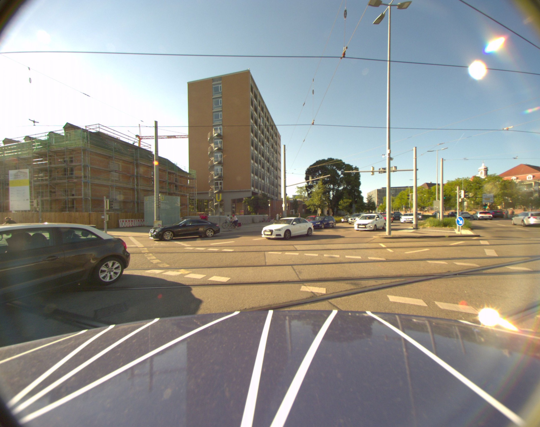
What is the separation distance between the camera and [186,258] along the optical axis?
729 centimetres

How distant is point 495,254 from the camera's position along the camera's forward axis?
7473 mm

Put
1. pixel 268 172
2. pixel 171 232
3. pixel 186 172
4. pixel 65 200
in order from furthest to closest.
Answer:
pixel 268 172 → pixel 186 172 → pixel 65 200 → pixel 171 232

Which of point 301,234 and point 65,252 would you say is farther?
point 301,234

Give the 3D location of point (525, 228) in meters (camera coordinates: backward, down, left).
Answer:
(-17.72, 1.19, -23.76)

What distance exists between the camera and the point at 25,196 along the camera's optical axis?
70.6 feet

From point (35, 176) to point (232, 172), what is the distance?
32632mm

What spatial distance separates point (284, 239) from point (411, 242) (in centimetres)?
743

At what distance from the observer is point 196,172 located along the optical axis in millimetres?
44045

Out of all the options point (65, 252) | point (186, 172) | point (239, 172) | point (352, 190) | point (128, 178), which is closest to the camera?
point (65, 252)

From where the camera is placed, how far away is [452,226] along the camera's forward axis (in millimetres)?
17865

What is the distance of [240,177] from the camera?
160 feet

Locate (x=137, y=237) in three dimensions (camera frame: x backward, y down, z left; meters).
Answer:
(-16.24, 1.86, 11.42)

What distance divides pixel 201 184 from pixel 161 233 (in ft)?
139

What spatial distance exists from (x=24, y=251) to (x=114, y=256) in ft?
4.26

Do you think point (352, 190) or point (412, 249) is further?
point (352, 190)

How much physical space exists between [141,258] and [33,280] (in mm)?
4510

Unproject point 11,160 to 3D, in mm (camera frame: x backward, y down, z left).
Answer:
(-27386, -7993, 37474)

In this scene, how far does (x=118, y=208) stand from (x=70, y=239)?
30849 mm

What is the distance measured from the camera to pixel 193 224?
14673 millimetres

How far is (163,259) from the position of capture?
23.7ft

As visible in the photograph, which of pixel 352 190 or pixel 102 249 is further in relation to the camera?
pixel 352 190

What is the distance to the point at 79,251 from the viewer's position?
3.78m
